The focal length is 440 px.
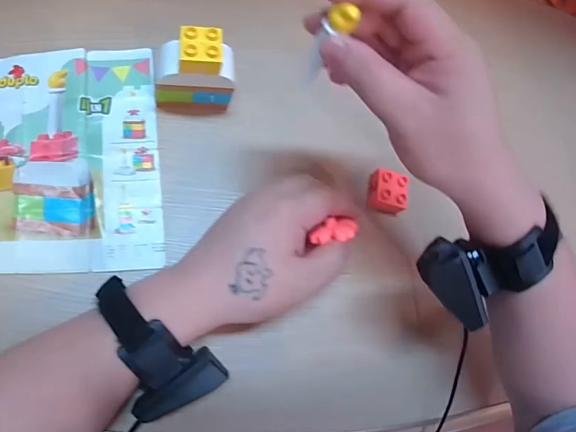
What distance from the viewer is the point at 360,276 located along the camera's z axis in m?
0.37

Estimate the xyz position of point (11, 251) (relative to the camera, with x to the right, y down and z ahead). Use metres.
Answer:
(-0.212, 0.031, 0.295)

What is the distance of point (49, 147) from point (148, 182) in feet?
0.29

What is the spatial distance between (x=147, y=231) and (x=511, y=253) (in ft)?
0.86

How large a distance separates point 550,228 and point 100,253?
0.32 metres

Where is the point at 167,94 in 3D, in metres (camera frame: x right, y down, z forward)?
(-0.097, -0.101, 0.345)

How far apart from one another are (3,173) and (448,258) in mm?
337

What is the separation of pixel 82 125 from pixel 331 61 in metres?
0.22

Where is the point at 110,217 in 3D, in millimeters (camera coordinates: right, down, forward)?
(-137, 2, 325)

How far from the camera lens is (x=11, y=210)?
303mm

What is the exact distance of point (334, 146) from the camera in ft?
1.32

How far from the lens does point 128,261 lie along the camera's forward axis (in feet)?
1.05

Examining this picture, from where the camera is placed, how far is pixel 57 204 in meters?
0.31

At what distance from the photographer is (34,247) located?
0.992 ft

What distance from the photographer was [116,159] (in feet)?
1.11

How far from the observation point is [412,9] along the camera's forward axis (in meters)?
0.20

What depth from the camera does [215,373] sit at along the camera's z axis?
29.3cm

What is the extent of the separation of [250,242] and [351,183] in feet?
0.48
